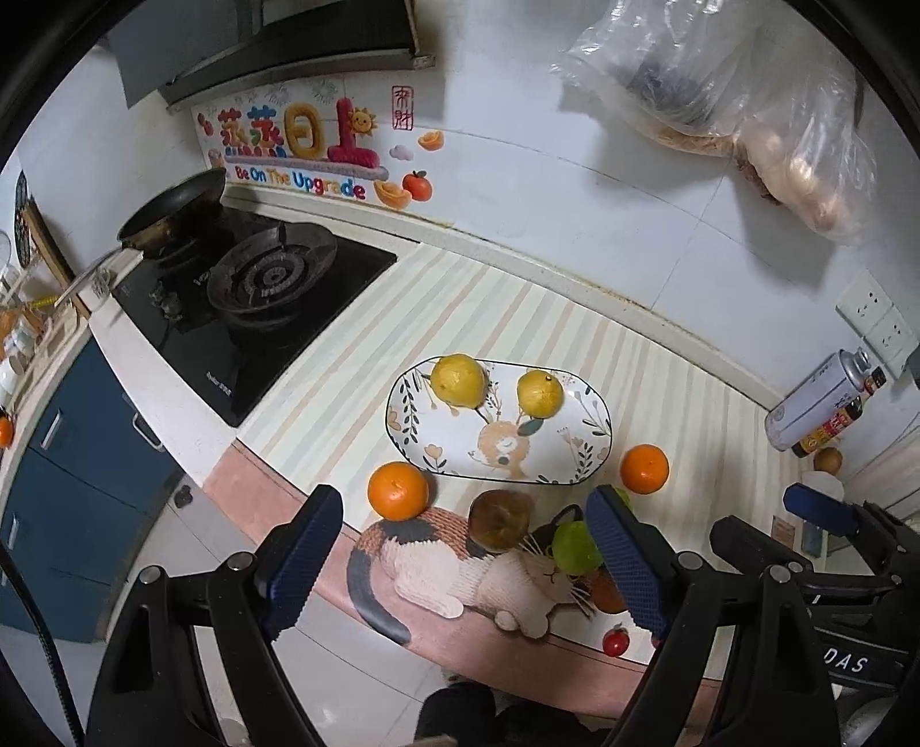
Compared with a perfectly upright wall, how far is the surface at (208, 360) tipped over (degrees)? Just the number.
90
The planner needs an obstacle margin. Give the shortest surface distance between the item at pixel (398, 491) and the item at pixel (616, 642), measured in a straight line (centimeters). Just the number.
25.0
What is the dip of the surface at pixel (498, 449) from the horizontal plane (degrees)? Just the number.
4
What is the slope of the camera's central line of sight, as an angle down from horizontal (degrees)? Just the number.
56
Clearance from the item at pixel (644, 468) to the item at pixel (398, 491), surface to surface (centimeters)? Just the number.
23.4
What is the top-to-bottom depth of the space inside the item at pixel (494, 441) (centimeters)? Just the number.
1.9
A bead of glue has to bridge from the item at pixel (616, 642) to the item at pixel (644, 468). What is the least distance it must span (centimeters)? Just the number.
16.5
